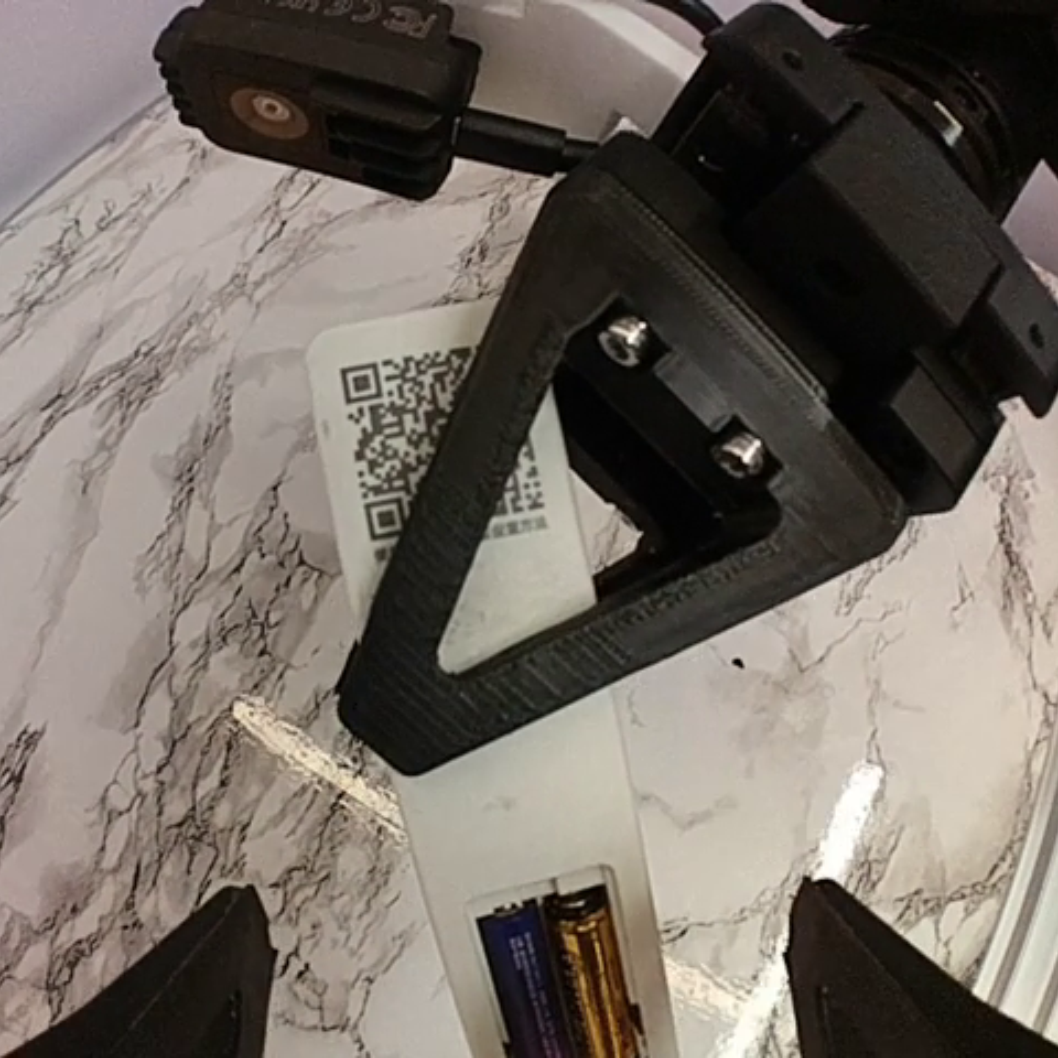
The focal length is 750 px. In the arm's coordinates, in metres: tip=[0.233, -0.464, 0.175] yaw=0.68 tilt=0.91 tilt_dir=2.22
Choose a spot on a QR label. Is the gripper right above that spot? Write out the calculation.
QR label: pixel (397, 397)
Going straight down, the gripper lands at: (527, 928)
Error right in the picture ≈ -0.018 m
Error up in the picture ≈ 0.070 m
Picture right, in the arm's axes = (cos(yaw), sin(yaw)) = (cos(0.68), sin(0.68)) = (0.778, 0.629)
Picture up, in the arm's axes = (-sin(yaw), cos(yaw)) = (-0.629, 0.778)
Move = error right × picture right + error up × picture up = -0.018 × (0.778, 0.629) + 0.070 × (-0.629, 0.778) = (-0.058, 0.043) m
Goal = tip + move = (0.233, -0.464) + (-0.058, 0.043) = (0.175, -0.421) m
Distance to move = √((-0.058)² + 0.043²) = 0.072 m
Lined up (within 0.02 m)? 0.072 ≥ 0.02, so no
